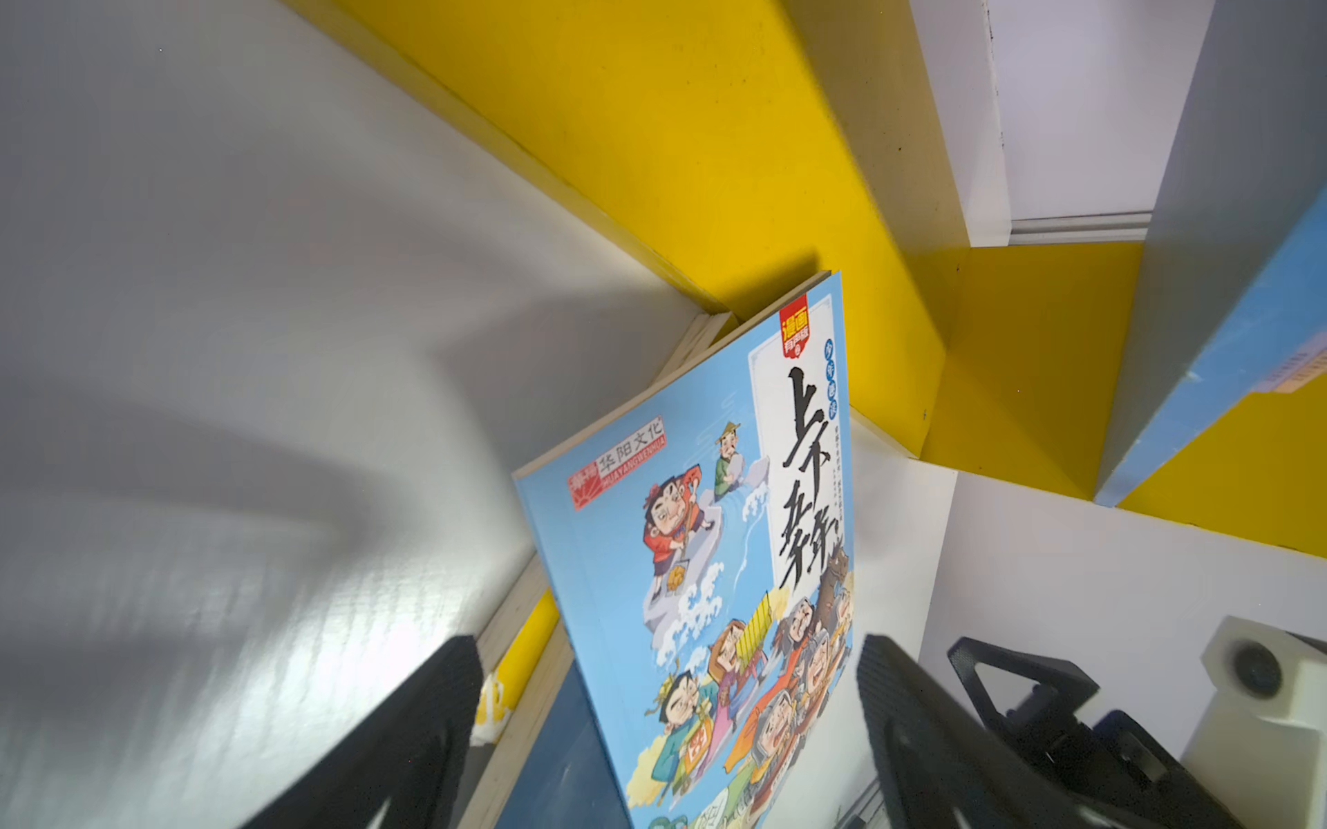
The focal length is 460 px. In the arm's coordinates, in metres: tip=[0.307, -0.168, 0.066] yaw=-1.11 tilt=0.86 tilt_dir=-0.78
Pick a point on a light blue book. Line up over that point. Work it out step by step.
Light blue book: pixel (688, 510)
Going straight down, the gripper lands at: (566, 590)
Offset right in the image ~ 0.046 m
Offset up in the image ~ 0.005 m
Image right, in the arm's axes = (cos(yaw), sin(yaw)) = (cos(-1.11), sin(-1.11)) = (0.445, -0.896)
Image up, in the arm's axes = (-sin(yaw), cos(yaw)) = (0.896, 0.445)
Move = offset right * image right + offset up * image up = 0.046 * (0.445, -0.896) + 0.005 * (0.896, 0.445) = (0.025, -0.039) m
Goal = tip + move = (0.307, -0.168) + (0.025, -0.039) = (0.332, -0.207) m
Length of the move = sqrt(0.025**2 + (-0.039)**2) = 0.046 m
Lined up already (within 0.02 m)? 0.046 >= 0.02, so no
